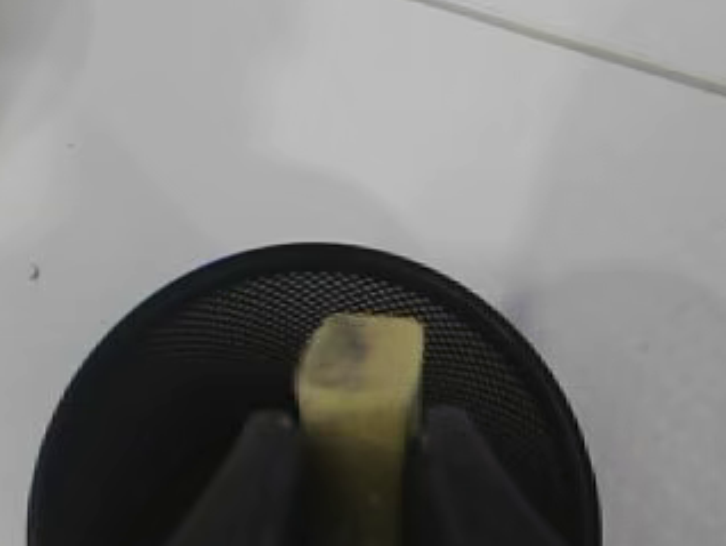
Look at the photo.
- farther item, point (434, 252) vs point (418, 517): Point (434, 252).
- point (44, 270) vs point (359, 467) closest: Point (359, 467).
- real distance point (364, 277) to point (44, 270): 5 in.
- depth margin point (398, 35) over point (364, 277): 5 in.
- range point (699, 282) to point (359, 467): 8 in.
